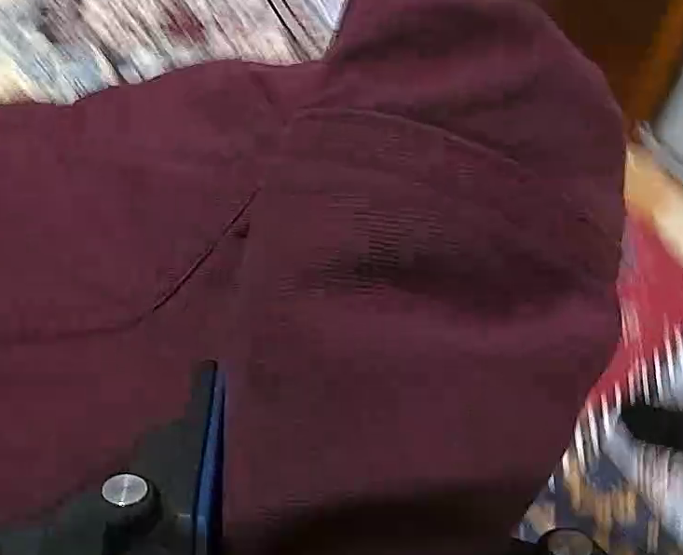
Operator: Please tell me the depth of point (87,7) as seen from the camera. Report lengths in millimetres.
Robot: 383 mm
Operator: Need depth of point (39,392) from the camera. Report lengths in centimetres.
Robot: 13.9 cm
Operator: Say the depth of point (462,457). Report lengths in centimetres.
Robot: 7.3 cm
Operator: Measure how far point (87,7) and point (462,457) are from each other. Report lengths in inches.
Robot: 17.5 in
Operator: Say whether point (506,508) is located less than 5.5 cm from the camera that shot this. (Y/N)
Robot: N
